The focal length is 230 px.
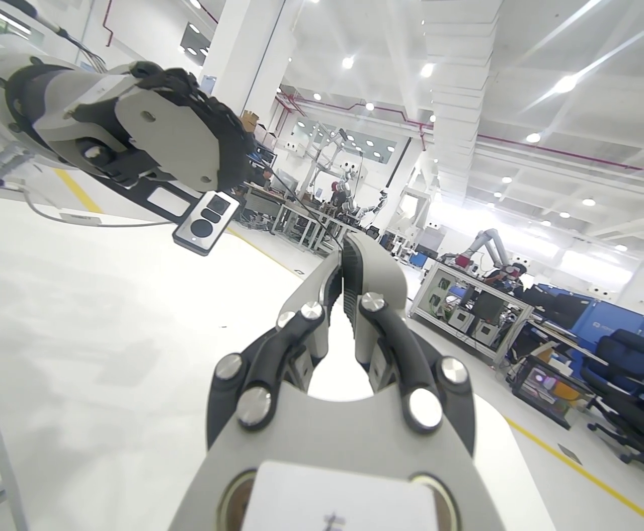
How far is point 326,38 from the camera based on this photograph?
524.5 cm

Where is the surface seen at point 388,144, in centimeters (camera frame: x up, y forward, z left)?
(343.9, 736.5, -154.3)

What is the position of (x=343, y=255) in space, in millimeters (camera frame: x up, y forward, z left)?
(-4, 114, -1)

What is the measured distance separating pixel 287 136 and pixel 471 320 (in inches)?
271.37

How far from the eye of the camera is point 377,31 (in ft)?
15.267

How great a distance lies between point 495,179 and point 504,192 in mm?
475

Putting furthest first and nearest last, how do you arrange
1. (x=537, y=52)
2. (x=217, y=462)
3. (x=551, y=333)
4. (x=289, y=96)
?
1. (x=289, y=96)
2. (x=537, y=52)
3. (x=551, y=333)
4. (x=217, y=462)

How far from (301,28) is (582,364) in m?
7.767

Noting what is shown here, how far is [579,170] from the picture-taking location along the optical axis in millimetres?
5056

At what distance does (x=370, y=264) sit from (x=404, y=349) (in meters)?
0.042

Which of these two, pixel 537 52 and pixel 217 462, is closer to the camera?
pixel 217 462

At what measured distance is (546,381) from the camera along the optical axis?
2.274 meters

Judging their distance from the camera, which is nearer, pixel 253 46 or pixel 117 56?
pixel 253 46

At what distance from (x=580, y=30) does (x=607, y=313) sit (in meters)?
4.197

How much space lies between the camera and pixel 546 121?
4747mm

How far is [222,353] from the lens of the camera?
32.6 cm

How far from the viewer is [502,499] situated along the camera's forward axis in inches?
12.05

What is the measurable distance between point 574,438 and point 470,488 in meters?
3.454

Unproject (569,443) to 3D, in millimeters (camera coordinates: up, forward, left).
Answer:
(-1730, 1975, -2021)

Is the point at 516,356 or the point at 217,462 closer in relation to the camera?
the point at 217,462

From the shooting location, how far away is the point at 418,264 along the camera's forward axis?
7024 millimetres

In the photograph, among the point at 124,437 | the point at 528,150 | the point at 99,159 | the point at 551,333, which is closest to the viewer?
the point at 99,159

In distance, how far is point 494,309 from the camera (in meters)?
2.997
